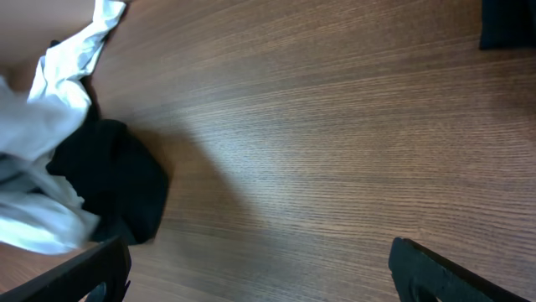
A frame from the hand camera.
[request] Would the gripper's fingertips be past the black garment @ (112, 171) after a 45 cm push forward?
[reply] Yes
[request] Assess: does a 33 cm forward motion of the gripper take the fingertips past the white fabric @ (47, 226)?
[reply] Yes
[request] Along the image's horizontal axis, which side of the white fabric @ (47, 226) do the jaws fall on?
[reply] right
[request] Toward the black garment @ (112, 171), does the white fabric @ (47, 226) need to move up or down in the image?
[reply] up
[request] Keeping the gripper fixed, which way in the image must the black garment @ (112, 171) be moved to line up with it: left or right?
[reply] right
